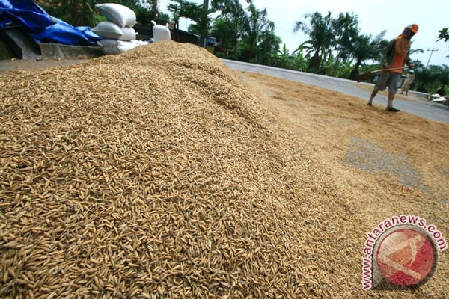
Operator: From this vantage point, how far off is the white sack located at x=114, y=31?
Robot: I'd say 15.0 ft.
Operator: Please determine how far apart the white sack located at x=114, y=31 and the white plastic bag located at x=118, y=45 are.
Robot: approx 0.8 ft
